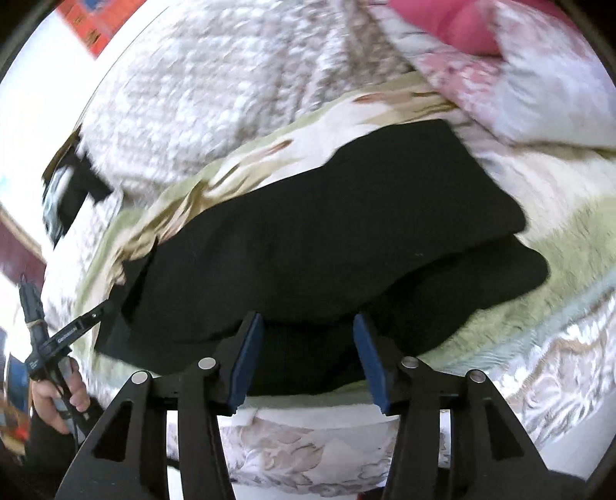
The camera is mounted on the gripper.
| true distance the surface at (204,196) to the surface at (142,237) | 7.4 in |
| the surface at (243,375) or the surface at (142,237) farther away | The surface at (142,237) |
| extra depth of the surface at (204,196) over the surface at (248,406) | 10.8 in |
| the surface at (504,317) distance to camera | 3.5 in |
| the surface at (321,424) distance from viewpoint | 4.9 in |
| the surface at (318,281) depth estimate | 5.9 in |
